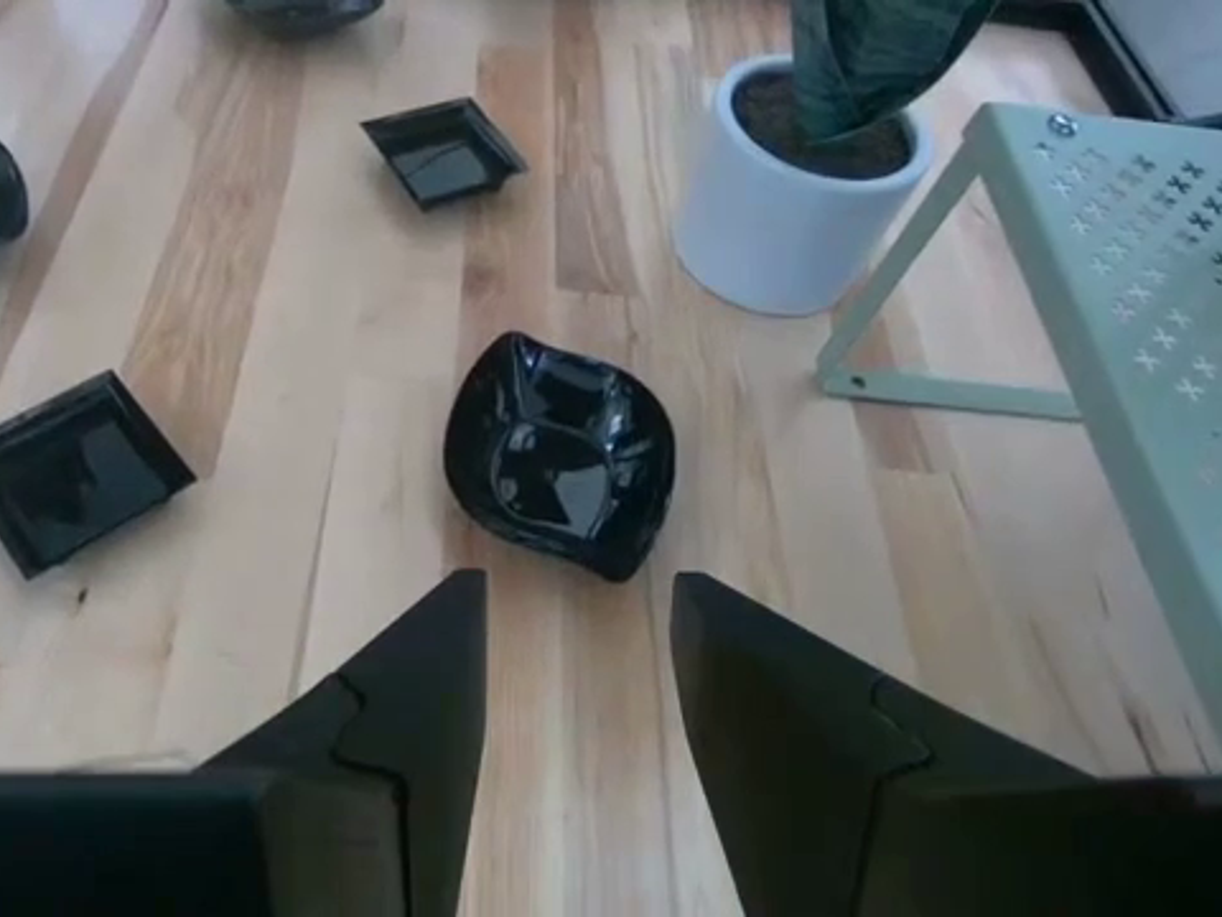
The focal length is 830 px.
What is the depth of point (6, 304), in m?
0.342
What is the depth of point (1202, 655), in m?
0.168
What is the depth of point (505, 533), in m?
0.284
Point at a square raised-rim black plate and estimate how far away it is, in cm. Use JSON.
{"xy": [75, 467], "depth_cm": 29.6}
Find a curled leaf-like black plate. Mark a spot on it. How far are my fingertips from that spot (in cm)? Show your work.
Where the fingertips would meet: pixel (584, 609), depth ~ 10.9 cm
Curled leaf-like black plate: pixel (561, 444), depth ~ 31.3 cm
Ahead = object depth - fingertip depth = 31.3 - 10.9 = 20.4 cm
Right of the fingertips ~ 1.1 cm
Down from the fingertips ~ -2.8 cm
Distance = sqrt(ahead**2 + right**2 + down**2) = sqrt(20.4**2 + 1.1**2 + (-2.8)**2) = 20.6 cm
